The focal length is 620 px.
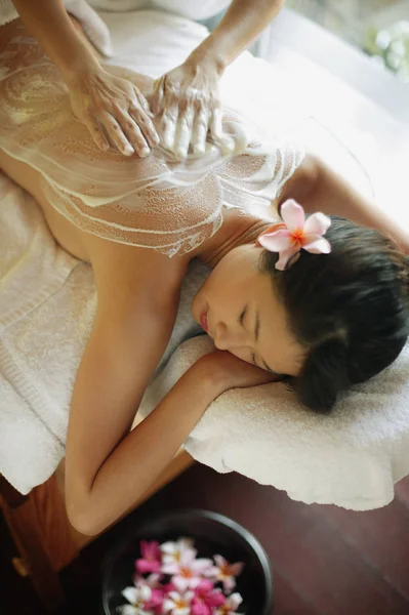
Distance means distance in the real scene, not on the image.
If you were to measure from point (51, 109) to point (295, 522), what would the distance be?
1.10 meters

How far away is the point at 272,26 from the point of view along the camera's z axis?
1.59 metres

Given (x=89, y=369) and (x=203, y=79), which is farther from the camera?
(x=203, y=79)

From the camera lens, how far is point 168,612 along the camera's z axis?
1235mm

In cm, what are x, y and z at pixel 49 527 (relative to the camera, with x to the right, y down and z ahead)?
(-30, 43, 120)

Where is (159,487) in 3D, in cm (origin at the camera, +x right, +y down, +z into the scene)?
(-11, 42, 144)

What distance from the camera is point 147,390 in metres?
1.08

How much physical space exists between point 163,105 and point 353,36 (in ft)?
2.14

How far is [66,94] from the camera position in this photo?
108 centimetres

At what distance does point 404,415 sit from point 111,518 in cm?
49

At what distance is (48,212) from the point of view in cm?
109

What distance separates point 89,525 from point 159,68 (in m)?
0.86

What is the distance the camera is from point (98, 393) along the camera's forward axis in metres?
0.91

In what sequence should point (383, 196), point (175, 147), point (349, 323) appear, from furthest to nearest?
point (383, 196) → point (175, 147) → point (349, 323)

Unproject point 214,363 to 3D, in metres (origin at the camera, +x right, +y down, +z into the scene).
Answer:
(0.02, 0.09, 0.95)

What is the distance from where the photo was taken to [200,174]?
39.6 inches

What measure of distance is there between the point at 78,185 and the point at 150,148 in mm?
131

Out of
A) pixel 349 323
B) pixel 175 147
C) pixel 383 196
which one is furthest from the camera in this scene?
pixel 383 196

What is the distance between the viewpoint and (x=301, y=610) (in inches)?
54.6

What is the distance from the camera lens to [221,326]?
0.93m

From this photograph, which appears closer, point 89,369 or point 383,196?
point 89,369

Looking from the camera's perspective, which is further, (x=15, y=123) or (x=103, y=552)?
(x=103, y=552)

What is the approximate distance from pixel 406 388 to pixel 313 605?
0.71 m
